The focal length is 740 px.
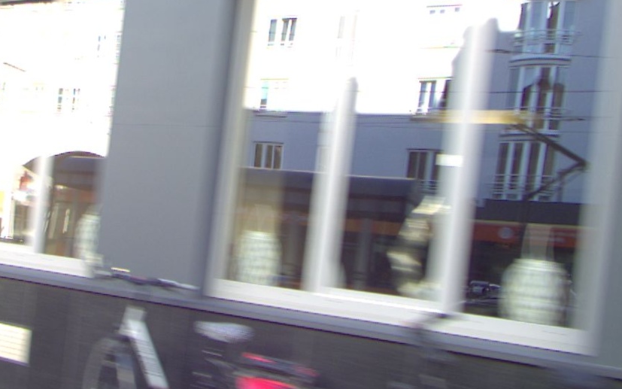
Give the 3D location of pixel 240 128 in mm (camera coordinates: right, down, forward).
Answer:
(-527, -468, 5512)

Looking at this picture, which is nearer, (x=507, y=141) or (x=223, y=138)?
(x=223, y=138)

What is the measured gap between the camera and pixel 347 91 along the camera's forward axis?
518 centimetres

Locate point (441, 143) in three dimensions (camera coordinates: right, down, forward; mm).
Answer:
(2004, -754, 12634)

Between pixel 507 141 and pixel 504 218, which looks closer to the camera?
pixel 507 141

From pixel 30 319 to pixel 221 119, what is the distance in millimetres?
2086

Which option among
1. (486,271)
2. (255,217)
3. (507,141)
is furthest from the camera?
(486,271)

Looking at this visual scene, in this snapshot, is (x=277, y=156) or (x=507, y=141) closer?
(x=277, y=156)

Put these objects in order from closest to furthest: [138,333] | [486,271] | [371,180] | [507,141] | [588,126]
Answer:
[138,333], [588,126], [507,141], [371,180], [486,271]

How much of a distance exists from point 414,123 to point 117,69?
639 centimetres

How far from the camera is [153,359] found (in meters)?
4.84

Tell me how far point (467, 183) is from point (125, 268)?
236 centimetres

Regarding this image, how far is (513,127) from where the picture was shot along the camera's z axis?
37.0 feet

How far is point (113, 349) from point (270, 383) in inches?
48.6

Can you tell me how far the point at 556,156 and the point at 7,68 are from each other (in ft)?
28.5

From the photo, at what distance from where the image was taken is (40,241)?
231 inches

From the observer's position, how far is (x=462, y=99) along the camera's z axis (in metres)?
4.94

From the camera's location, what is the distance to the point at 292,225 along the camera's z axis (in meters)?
9.91

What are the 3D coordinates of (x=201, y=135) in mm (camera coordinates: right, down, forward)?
(-768, -401, 5185)

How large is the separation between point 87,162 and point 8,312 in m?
4.67

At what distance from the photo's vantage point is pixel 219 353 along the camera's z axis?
452 cm

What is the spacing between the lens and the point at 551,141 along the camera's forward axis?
11.6 metres

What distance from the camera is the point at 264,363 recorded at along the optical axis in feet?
14.4
